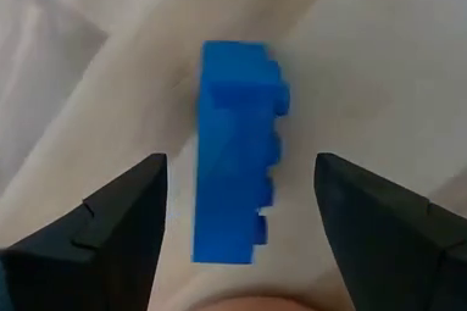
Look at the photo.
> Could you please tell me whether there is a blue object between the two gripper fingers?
Yes, there is.
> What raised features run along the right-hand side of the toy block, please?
A row of small studs
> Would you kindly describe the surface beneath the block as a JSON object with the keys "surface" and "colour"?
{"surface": "soft, cloth-like surface", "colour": "pale beige"}
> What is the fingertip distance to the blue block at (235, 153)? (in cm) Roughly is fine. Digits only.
1
